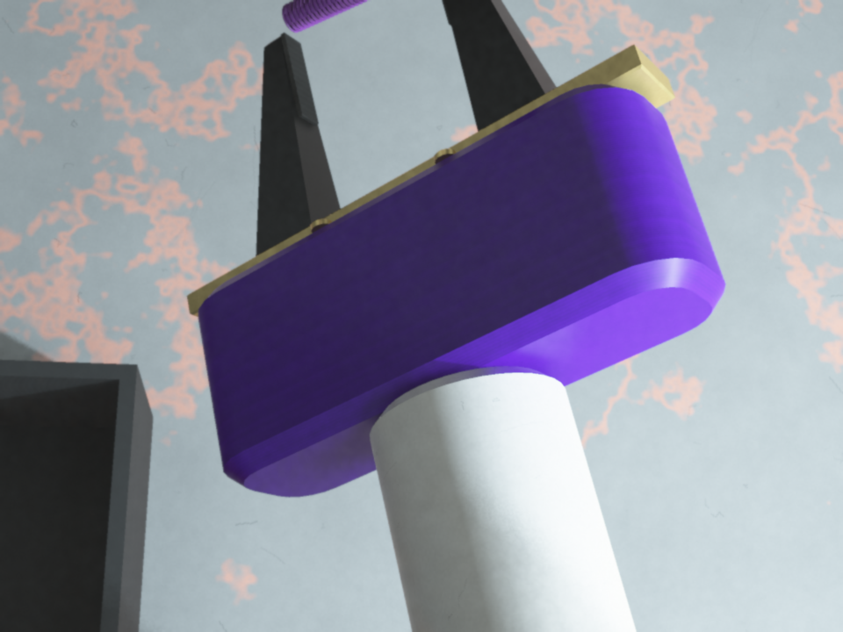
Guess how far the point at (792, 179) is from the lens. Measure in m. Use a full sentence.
The point at (792, 179) lies at roughly 0.571 m from the camera.
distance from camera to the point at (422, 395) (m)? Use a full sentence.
The point at (422, 395) is at a depth of 0.252 m.
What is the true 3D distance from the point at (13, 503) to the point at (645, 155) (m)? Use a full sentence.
The straight-line distance between the point at (13, 503) and the point at (645, 155) is 0.321 m.
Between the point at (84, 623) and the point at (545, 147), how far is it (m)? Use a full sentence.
The direct distance between the point at (545, 147) and the point at (84, 623) works out to 0.301 m.
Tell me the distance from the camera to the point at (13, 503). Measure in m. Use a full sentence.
The point at (13, 503) is at a depth of 0.482 m.
